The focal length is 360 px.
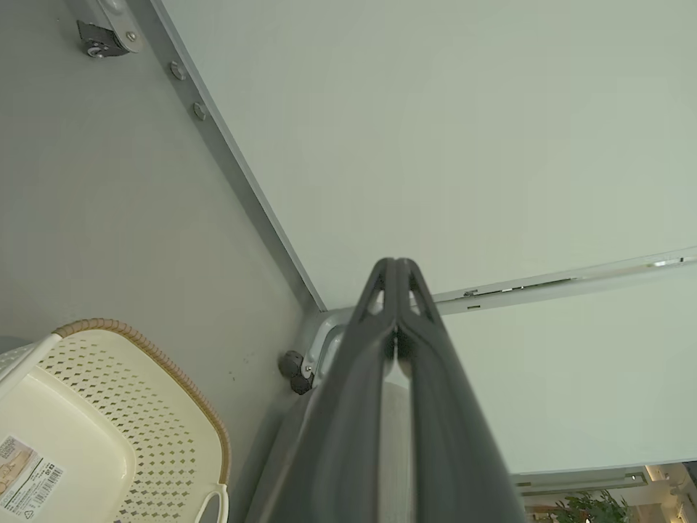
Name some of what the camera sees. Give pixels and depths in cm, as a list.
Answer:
- white partition panel [501, 146]: 66.2 cm

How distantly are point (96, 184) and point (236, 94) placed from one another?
0.988ft

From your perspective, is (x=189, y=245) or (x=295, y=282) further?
(x=295, y=282)

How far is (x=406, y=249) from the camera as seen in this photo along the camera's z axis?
0.84m

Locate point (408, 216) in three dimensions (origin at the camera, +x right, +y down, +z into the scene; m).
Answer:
(0.137, -0.101, 0.796)

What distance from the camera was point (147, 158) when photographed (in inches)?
25.66

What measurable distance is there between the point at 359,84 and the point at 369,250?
377 millimetres

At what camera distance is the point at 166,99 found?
2.355ft

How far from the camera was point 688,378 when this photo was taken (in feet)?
3.00

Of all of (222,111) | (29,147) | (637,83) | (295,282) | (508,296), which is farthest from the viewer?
(295,282)

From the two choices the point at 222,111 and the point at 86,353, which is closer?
the point at 86,353

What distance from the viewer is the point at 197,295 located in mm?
701

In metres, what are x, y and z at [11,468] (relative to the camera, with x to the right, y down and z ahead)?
(-0.363, 0.223, 0.399)

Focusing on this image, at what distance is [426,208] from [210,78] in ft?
1.65

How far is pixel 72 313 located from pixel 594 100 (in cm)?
87.8

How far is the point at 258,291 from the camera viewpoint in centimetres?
87.3

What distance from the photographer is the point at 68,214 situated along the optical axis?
51.5 cm

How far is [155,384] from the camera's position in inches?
17.97
